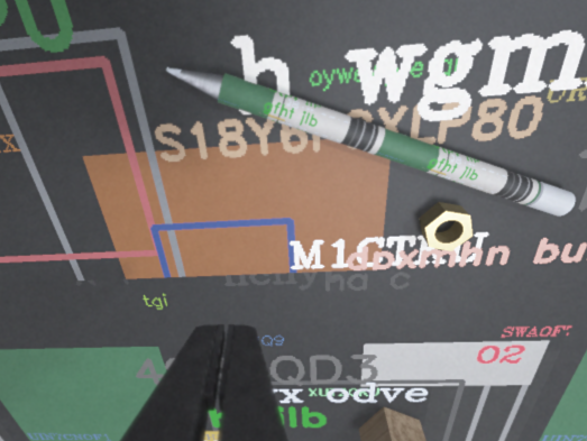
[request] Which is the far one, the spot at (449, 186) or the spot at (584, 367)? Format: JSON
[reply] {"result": "spot at (584, 367)"}
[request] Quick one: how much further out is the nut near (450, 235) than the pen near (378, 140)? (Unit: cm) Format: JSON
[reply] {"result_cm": 2.4}
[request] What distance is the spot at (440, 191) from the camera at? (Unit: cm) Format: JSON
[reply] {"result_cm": 14.7}
